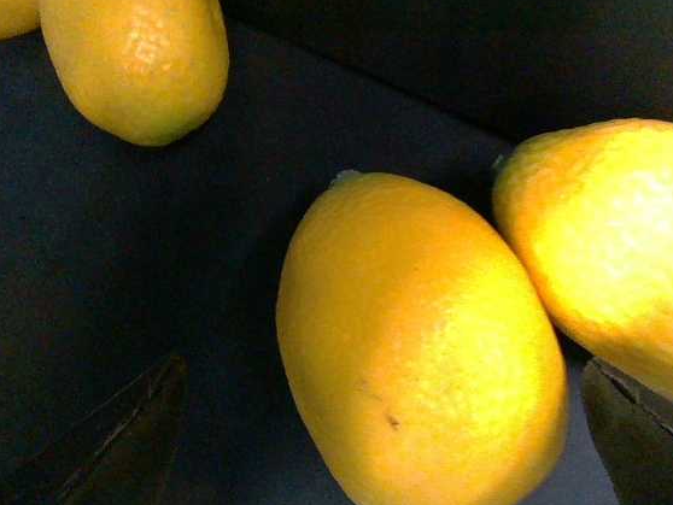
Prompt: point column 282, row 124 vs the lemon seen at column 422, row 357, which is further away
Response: Looking at point column 282, row 124 and the lemon seen at column 422, row 357, the one further back is point column 282, row 124.

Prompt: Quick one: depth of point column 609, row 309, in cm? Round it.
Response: The camera sees point column 609, row 309 at a depth of 10 cm.

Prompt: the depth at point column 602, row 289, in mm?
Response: Looking through the camera, point column 602, row 289 is about 97 mm away.

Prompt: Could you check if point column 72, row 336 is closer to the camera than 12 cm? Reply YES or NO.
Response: NO

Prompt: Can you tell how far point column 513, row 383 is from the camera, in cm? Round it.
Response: Point column 513, row 383 lies at roughly 8 cm from the camera.

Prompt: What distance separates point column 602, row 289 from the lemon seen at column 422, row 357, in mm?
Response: Measured in 3D, the distance from point column 602, row 289 to the lemon seen at column 422, row 357 is 43 mm.

